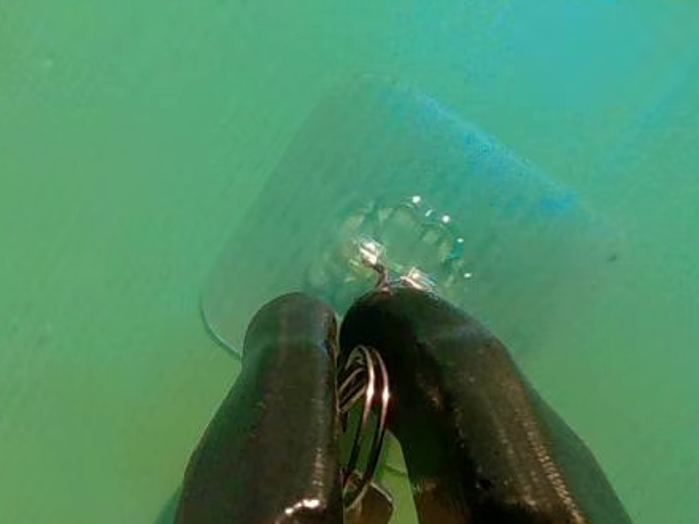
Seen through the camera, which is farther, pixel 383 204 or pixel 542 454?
pixel 383 204

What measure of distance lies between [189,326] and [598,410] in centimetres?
7.5

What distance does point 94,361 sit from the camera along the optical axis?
0.412 feet

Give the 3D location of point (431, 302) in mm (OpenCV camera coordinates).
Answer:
(12, 6, 96)

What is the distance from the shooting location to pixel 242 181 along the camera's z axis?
0.119 metres

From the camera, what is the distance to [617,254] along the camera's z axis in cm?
11.1

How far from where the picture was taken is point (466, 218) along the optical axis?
114 mm

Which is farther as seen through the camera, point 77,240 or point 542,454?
point 77,240

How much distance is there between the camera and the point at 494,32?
11.1 centimetres

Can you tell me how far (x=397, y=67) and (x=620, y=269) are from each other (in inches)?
2.01

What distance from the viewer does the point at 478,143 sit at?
11.2 centimetres

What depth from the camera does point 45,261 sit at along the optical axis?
0.126 m

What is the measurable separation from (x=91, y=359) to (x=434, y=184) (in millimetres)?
75

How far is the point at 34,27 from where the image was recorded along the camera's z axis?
0.124 meters

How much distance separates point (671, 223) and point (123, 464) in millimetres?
110

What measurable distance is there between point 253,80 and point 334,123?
17mm

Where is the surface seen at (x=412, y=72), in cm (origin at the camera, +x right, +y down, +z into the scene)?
(1.1, -3.3, 11.3)

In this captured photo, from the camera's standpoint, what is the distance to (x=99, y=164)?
0.123 meters

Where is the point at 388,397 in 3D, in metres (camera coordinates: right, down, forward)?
(0.006, 0.020, 0.093)
